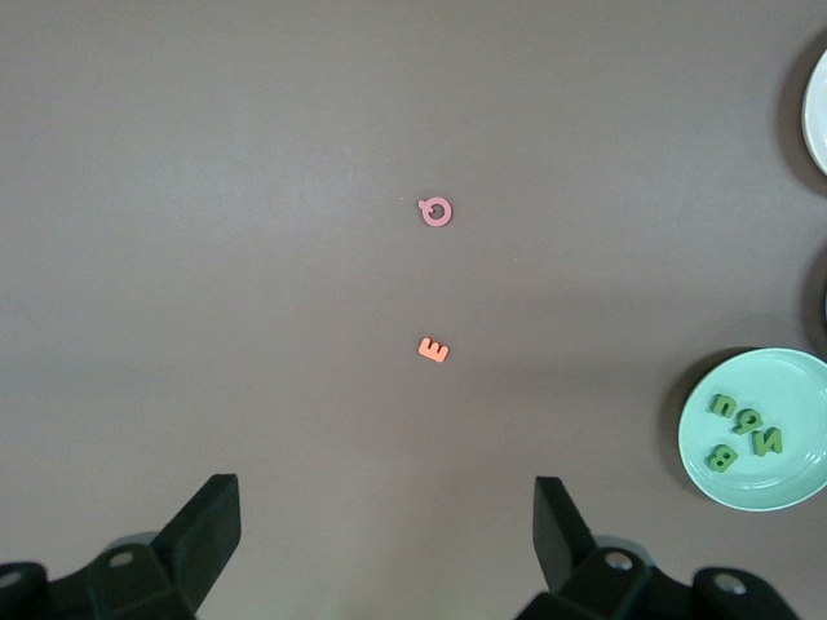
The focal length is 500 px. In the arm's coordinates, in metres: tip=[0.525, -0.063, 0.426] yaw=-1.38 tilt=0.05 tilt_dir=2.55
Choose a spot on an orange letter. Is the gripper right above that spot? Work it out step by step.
Orange letter: pixel (434, 349)
Spot straight below the gripper: (421, 324)
Gap right in the image ~ 0.016 m
Gap up in the image ~ -0.029 m
Image right, in the arm's axes = (cos(yaw), sin(yaw)) = (cos(-1.38), sin(-1.38)) = (0.190, -0.982)
Image up, in the arm's axes = (-sin(yaw), cos(yaw)) = (0.982, 0.190)
Move = gap right * image right + gap up * image up = 0.016 * (0.190, -0.982) + (-0.029) * (0.982, 0.190) = (-0.025, -0.021) m
New position = tip + move = (0.525, -0.063) + (-0.025, -0.021) = (0.500, -0.084) m
Distance to move = sqrt((-0.025)**2 + (-0.021)**2) = 0.033 m
Lined up (within 0.02 m)? 0.033 >= 0.02, so no
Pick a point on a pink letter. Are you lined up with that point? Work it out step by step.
Pink letter: pixel (438, 212)
Spot straight below the gripper: (421, 324)
Gap right in the image ~ 0.022 m
Gap up in the image ~ 0.129 m
Image right, in the arm's axes = (cos(yaw), sin(yaw)) = (cos(-1.38), sin(-1.38)) = (0.190, -0.982)
Image up, in the arm's axes = (-sin(yaw), cos(yaw)) = (0.982, 0.190)
Move = gap right * image right + gap up * image up = 0.022 * (0.190, -0.982) + 0.129 * (0.982, 0.190) = (0.131, 0.003) m
New position = tip + move = (0.525, -0.063) + (0.131, 0.003) = (0.656, -0.060) m
Distance to move = sqrt(0.131**2 + 0.003**2) = 0.131 m
Lined up (within 0.02 m)? 0.131 >= 0.02, so no
